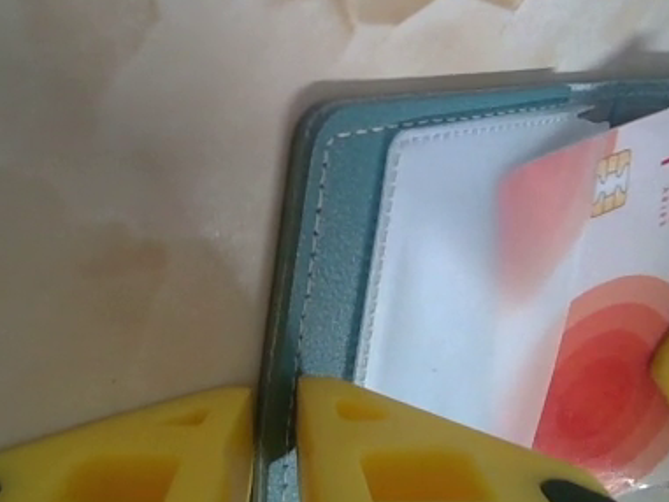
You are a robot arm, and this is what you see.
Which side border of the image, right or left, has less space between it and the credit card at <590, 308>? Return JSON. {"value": "right"}
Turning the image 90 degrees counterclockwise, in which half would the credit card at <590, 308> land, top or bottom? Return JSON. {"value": "top"}
